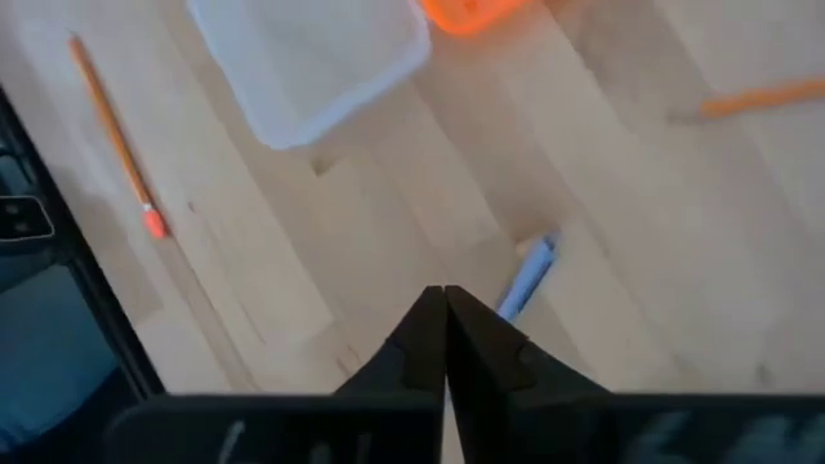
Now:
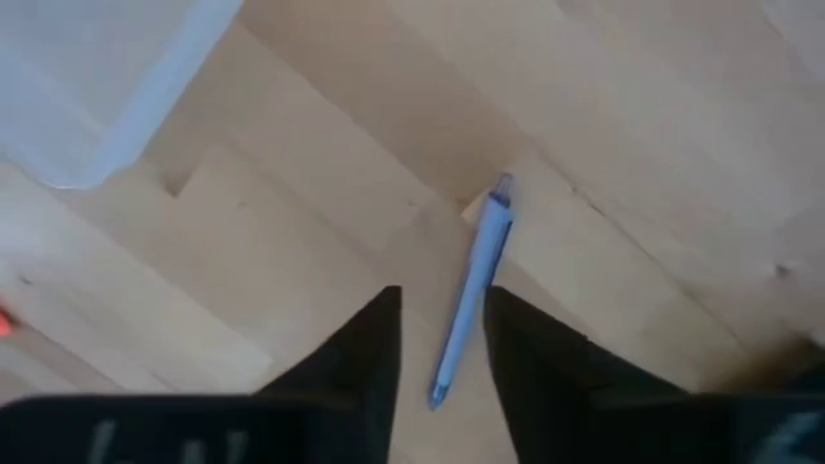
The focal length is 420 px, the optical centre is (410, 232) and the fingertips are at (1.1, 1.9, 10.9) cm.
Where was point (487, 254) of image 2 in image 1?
[527, 282]
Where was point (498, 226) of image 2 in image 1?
[540, 262]
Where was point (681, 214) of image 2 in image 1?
[683, 296]
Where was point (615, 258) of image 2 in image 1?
[625, 317]
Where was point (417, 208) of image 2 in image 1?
[484, 234]
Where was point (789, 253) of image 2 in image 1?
[770, 356]
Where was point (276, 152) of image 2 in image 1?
[400, 166]
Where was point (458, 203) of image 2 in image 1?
[515, 238]
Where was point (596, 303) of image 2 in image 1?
[603, 350]
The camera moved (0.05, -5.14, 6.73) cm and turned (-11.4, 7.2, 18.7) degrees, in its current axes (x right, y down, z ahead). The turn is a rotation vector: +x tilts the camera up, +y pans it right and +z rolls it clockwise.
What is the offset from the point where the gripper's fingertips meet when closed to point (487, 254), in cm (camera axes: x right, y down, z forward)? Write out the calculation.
Match in image 1: (527, 282)
Lens distortion: small
With the camera's turn undone = (527, 282) rotated by (11.4, -7.2, -18.7) degrees = (469, 168)
Parallax in y = 168 - 254 = -86 px
Pixels from centre = 168 - 232 = -64 px
Depth = (focal length × move down - pixels from centre × move ahead) / parallax = (420 × (-5.14) - (-64) × 6.73) / (-86) = (-2158.8 - (-430.72)) / (-86) = -1728.08 / (-86) = 20.1 cm
Right of the camera = (x - centre x) × depth / focal length = (487 - 410) × 20.1 / 420 = 3.7 cm
Down from the camera = (y - centre y) × depth / focal length = (254 - 232) × 20.1 / 420 = 1.1 cm
Offset = (right, down, depth) - fingertips = (3.7, 1.1, 20.1) - (1.1, 1.9, 10.9) = (2.6, -0.8, 9.2) cm
Between the fingers? no
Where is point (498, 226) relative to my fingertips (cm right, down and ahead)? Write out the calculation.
Match in image 1: (540, 262)
Lens distortion: small
With the camera's turn undone = (540, 262) rotated by (11.4, -7.2, -18.7) degrees = (475, 145)
Parallax in y = 145 - 226 = -81 px
Pixels from centre = 145 - 232 = -87 px
Depth = (focal length × move down - pixels from centre × move ahead) / parallax = (420 × (-5.14) - (-87) × 6.73) / (-81) = (-2158.8 - (-585.51)) / (-81) = -1573.29 / (-81) = 19.4 cm
Right of the camera = (x - centre x) × depth / focal length = (498 - 410) × 19.4 / 420 = 4.1 cm
Down from the camera = (y - centre y) × depth / focal length = (226 - 232) × 19.4 / 420 = -0.3 cm
Offset = (right, down, depth) - fingertips = (4.1, -0.3, 19.4) - (1.1, 1.9, 10.9) = (3.0, -2.2, 8.5) cm
Between the fingers? no
